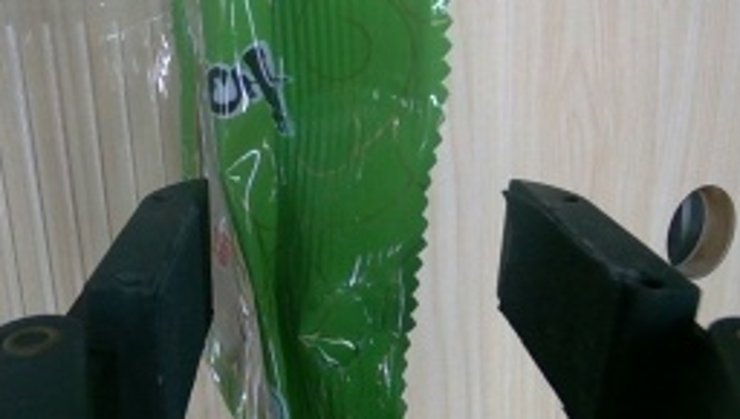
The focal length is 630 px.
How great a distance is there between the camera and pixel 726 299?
0.36m

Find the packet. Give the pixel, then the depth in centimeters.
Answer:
(328, 275), 8.5 centimeters

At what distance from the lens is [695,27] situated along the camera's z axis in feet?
1.01

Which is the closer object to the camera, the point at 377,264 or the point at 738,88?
the point at 377,264

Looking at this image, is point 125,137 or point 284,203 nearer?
point 284,203

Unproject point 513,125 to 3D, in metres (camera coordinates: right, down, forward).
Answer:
(0.059, -0.036, 0.273)

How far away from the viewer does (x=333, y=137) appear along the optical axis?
8.1 centimetres

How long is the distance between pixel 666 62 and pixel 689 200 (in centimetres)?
7.4

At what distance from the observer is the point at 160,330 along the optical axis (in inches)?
2.80

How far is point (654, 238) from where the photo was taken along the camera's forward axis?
12.75 inches

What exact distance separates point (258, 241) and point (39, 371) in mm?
30

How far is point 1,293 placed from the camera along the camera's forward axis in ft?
0.64

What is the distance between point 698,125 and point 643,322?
0.925 feet

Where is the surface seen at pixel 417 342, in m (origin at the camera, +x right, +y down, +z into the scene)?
(0.019, 0.056, 0.274)

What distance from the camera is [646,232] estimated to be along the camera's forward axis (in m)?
0.32

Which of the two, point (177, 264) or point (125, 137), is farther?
point (125, 137)

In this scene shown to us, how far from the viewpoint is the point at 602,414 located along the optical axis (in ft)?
0.26
